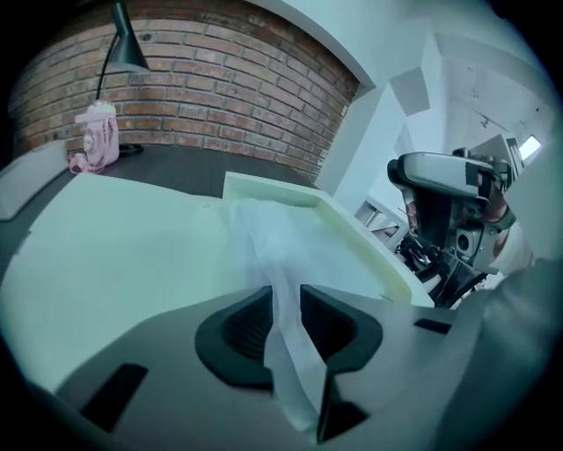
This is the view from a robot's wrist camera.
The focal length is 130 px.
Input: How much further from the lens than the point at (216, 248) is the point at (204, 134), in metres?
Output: 0.30 m.
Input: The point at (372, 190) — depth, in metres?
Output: 0.97 m.
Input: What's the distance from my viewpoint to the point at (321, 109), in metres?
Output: 0.59 m.
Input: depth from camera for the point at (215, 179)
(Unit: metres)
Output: 0.31 m.
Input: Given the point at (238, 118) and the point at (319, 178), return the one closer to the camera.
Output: The point at (238, 118).
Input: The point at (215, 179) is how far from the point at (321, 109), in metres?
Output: 0.70 m.
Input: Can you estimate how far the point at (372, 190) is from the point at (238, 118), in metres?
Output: 1.08 m.
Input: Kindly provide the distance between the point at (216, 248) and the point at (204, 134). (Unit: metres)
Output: 0.57 m.
